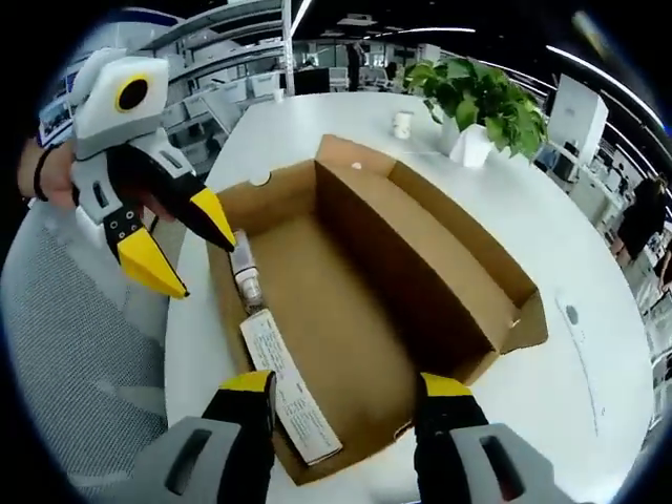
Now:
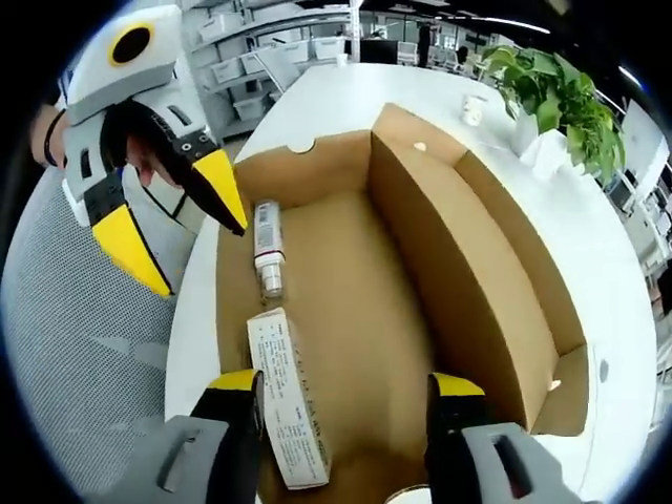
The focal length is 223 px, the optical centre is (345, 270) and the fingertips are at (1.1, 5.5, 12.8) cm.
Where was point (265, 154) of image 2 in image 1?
[233, 189]
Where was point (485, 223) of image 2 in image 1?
[420, 216]
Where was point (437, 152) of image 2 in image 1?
[371, 168]
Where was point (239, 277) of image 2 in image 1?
[229, 288]
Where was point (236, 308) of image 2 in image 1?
[232, 313]
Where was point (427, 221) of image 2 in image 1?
[374, 226]
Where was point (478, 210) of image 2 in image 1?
[415, 209]
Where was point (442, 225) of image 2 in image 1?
[387, 226]
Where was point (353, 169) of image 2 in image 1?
[304, 195]
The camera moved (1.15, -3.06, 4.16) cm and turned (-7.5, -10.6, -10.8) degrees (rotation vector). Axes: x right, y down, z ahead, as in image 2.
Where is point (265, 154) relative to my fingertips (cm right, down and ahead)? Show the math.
Match in image 1: (233, 189)
Lens distortion: too large to triangulate
Depth ~ 19.3 cm
Right of the camera ~ -8.1 cm
Down from the camera ~ -11.8 cm
From the fingertips = (right, down, depth) - fingertips = (-8.1, -11.8, 19.3) - (1.1, 5.5, 12.8) = (-9.2, -17.3, 6.5) cm
Would closing now pinch that exact spot? no
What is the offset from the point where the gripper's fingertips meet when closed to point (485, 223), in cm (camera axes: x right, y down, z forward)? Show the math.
Match in image 1: (420, 216)
Lens distortion: too large to triangulate
Depth ~ 20.3 cm
Right of the camera ~ 15.2 cm
Down from the camera ~ -5.2 cm
From the fingertips = (right, down, depth) - fingertips = (15.2, -5.2, 20.3) - (1.1, 5.5, 12.8) = (14.1, -10.7, 7.5) cm
Would closing now pinch that exact spot? no
